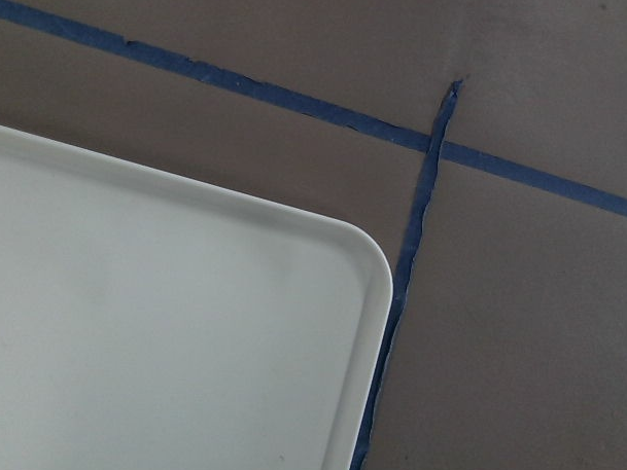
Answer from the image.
> camera to pixel column 578, row 154 distance pls
It's about 27.3 cm away.
> Need depth of pixel column 122, row 222 from the camera.
Depth: 23.3 cm.
> Find the real distance, not the image one, between pixel column 5, row 305 and pixel column 588, row 48.
Roughly 33.8 cm in a straight line.
> Say the depth of pixel column 588, row 48.
27.5 cm, roughly.
> Tell me the distance from the camera to pixel column 547, row 398.
The depth is 26.6 cm.
> Pixel column 126, row 193 from pixel column 578, row 154, distance?
Looks like 24.7 cm.
